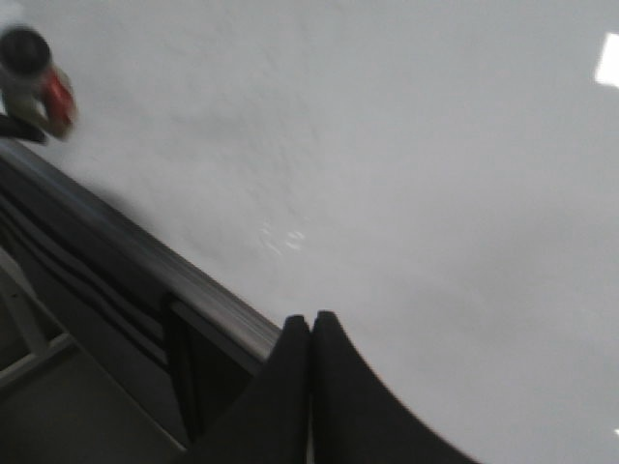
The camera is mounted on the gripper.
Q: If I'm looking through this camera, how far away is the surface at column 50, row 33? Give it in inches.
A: ~15.4 in
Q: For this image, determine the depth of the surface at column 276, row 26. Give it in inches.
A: ~11.5 in
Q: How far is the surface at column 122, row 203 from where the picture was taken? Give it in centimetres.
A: ~32.9 cm
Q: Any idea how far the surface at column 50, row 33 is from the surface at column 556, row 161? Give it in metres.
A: ~0.392 m
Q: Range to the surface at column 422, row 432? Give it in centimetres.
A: ~6.8 cm
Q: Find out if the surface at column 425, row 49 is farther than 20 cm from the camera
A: Yes
